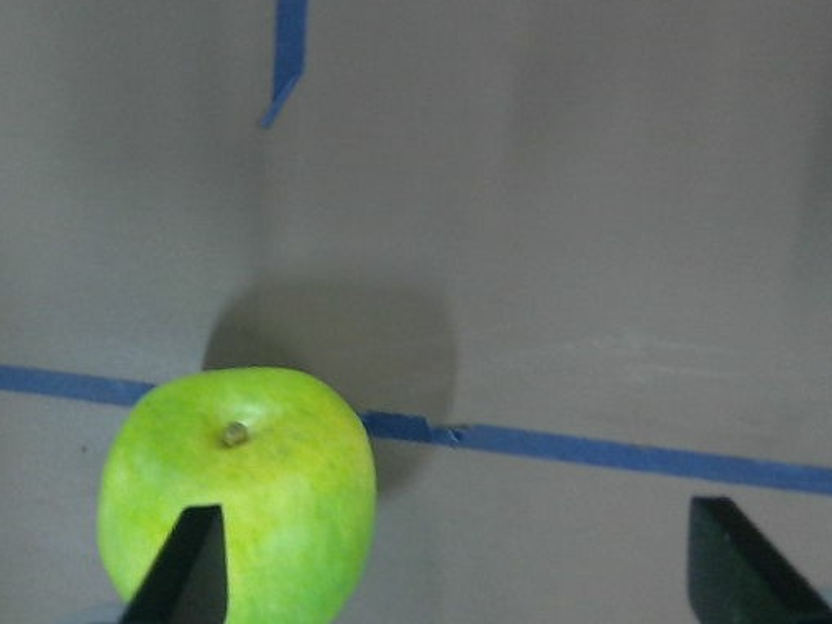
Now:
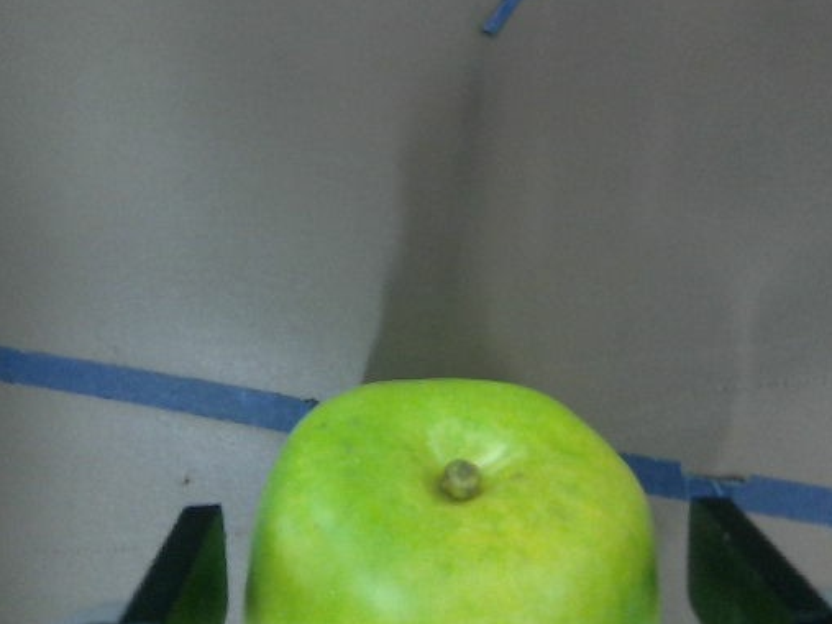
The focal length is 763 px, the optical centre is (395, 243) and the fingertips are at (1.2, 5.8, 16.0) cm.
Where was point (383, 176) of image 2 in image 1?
[201, 228]
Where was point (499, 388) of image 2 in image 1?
[276, 373]
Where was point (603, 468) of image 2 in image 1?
[326, 422]
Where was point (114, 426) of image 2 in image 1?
[29, 412]
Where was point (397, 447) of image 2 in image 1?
[194, 415]
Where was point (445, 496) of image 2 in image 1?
[221, 445]
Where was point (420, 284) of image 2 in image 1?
[234, 302]
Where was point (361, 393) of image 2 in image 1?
[180, 380]
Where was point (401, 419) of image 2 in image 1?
[201, 396]
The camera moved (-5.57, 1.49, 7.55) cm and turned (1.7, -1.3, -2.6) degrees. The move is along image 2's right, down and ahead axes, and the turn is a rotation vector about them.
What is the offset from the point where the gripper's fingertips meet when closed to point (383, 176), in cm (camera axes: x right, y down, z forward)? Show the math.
Match in image 1: (201, 228)
Lens distortion: small
Corrected for the turn = (201, 228) rotated by (-1.7, 1.3, 2.6) degrees = (220, 242)
Disparity in x = 220 - 383 = -163 px
Pixels from centre = 220 - 395 = -175 px
Depth = (focal length × move right - pixels from centre × move ahead) / disparity = (763 × (-5.57) - (-175) × 7.55) / (-163) = (-4249.91 - (-1321.25)) / (-163) = -2928.66 / (-163) = 18.0 cm
Right of the camera = (x - centre x) × depth / focal length = (383 - 395) × 18.0 / 763 = -0.3 cm
Down from the camera = (y - centre y) × depth / focal length = (176 - 243) × 18.0 / 763 = -1.6 cm
Offset = (right, down, depth) - fingertips = (-0.3, -1.6, 18.0) - (1.2, 5.8, 16.0) = (-1.5, -7.4, 2.0) cm
Between the fingers? no
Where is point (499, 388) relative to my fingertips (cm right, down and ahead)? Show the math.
Match in image 1: (276, 373)
Lens distortion: small
Corrected for the turn = (276, 373) rotated by (-1.7, 1.3, 2.6) degrees = (287, 391)
Disparity in x = 287 - 499 = -212 px
Pixels from centre = 287 - 395 = -108 px
Depth = (focal length × move right - pixels from centre × move ahead) / disparity = (763 × (-5.57) - (-108) × 7.55) / (-212) = (-4249.91 - (-815.4)) / (-212) = -3434.51 / (-212) = 16.2 cm
Right of the camera = (x - centre x) × depth / focal length = (499 - 395) × 16.2 / 763 = 2.2 cm
Down from the camera = (y - centre y) × depth / focal length = (388 - 243) × 16.2 / 763 = 3.1 cm
Offset = (right, down, depth) - fingertips = (2.2, 3.1, 16.2) - (1.2, 5.8, 16.0) = (1.0, -2.7, 0.2) cm
Between the fingers? no
